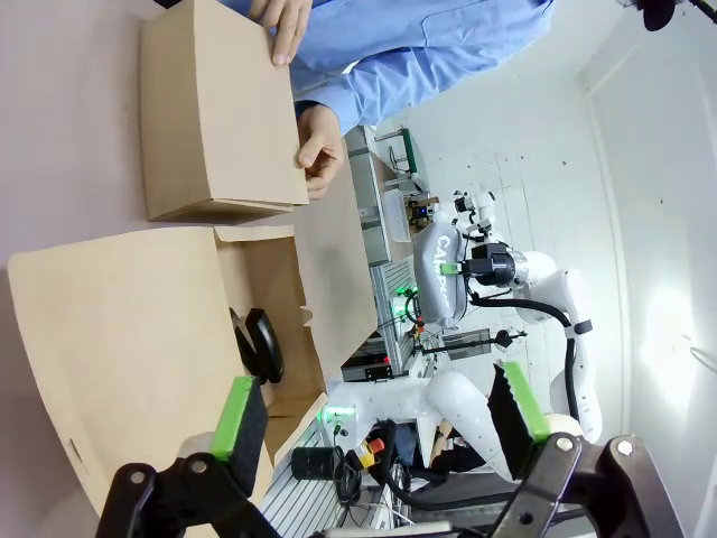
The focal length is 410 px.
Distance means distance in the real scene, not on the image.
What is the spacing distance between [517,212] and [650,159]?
4.362 ft

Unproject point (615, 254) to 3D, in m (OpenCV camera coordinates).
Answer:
(2.258, -0.176, 3.075)

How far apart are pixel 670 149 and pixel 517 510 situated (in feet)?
9.321

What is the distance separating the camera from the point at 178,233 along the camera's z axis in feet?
0.997

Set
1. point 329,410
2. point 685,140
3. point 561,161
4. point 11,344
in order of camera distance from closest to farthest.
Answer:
point 11,344
point 329,410
point 685,140
point 561,161

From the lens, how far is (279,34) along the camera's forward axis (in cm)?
48.2

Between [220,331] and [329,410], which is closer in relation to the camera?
[220,331]

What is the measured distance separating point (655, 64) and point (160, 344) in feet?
9.426

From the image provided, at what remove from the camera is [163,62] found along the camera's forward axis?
0.351 m

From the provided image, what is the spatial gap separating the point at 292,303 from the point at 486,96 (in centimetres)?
349.3

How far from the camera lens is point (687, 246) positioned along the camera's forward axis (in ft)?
6.489

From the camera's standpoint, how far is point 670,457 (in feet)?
7.382

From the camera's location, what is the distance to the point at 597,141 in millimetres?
2998

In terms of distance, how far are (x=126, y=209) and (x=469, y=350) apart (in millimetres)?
2702

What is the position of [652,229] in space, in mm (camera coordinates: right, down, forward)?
(2142, -333, 2404)

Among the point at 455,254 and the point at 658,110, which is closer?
the point at 455,254

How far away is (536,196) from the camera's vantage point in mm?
3299

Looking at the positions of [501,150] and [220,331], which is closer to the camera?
[220,331]

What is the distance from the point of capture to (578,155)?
122.49 inches

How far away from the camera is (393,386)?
40.68 inches

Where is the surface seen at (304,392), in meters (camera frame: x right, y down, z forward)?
(-0.077, 0.167, 0.555)

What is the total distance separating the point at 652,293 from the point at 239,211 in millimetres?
3175

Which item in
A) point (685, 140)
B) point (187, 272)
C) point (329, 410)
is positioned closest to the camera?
point (187, 272)
